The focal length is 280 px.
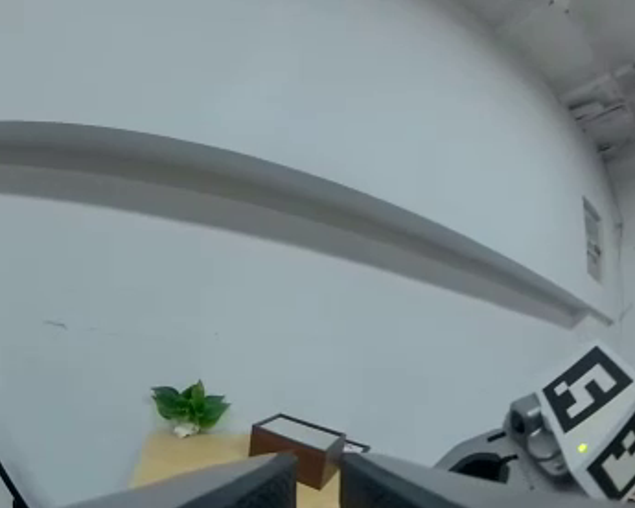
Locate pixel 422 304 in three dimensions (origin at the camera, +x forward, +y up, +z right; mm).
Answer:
(1024, -187, 408)

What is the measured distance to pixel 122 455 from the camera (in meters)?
0.568

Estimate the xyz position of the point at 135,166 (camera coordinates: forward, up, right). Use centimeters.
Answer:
(75.1, 27.9, -53.3)

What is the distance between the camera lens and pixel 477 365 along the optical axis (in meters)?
1.097

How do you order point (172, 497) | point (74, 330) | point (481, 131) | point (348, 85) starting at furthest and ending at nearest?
point (481, 131), point (348, 85), point (74, 330), point (172, 497)

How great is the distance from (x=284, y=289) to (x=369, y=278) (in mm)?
305

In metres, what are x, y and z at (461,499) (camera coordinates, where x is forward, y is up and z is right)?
(0.054, -0.068, 0.042)

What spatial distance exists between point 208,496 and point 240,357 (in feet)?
2.480

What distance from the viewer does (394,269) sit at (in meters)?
1.003

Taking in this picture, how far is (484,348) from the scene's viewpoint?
112.8cm

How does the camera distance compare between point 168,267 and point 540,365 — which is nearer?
point 168,267

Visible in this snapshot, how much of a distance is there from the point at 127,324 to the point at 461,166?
4.104 feet

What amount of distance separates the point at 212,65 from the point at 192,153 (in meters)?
0.276

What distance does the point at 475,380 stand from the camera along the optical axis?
107.9cm

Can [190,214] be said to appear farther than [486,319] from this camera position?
No

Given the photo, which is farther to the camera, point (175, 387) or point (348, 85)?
point (348, 85)

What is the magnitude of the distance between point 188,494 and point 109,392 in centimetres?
82.5

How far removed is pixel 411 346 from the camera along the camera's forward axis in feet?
3.193

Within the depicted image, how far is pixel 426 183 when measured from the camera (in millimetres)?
924

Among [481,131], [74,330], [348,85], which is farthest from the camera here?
[481,131]

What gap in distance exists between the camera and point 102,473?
1.736 ft

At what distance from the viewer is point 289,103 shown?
78.6 cm

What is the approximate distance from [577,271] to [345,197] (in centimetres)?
163.6
